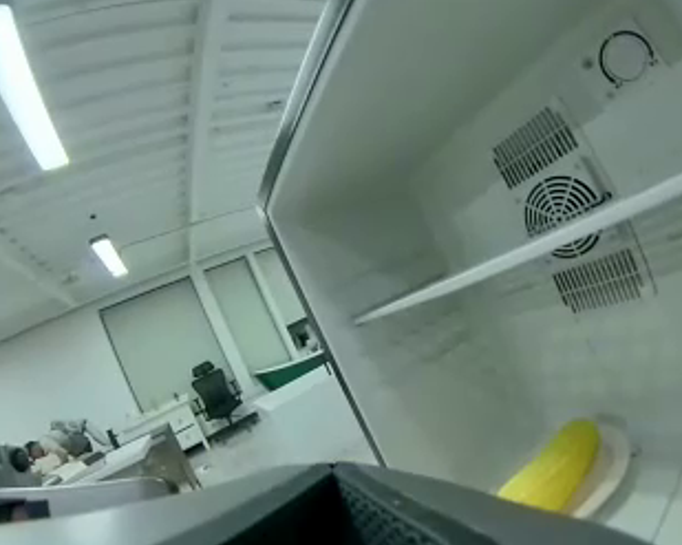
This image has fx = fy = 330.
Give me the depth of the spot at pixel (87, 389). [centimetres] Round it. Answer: The spot at pixel (87, 389) sits about 377 centimetres away.
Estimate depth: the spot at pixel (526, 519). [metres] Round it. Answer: 0.06 metres, roughly.
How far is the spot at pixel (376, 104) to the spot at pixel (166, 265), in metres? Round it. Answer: Around 5.08 metres, point to point.
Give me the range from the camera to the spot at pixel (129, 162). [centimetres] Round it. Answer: Somewhere near 258 centimetres.
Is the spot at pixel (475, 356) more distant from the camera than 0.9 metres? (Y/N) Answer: N
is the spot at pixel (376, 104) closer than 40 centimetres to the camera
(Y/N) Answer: Y
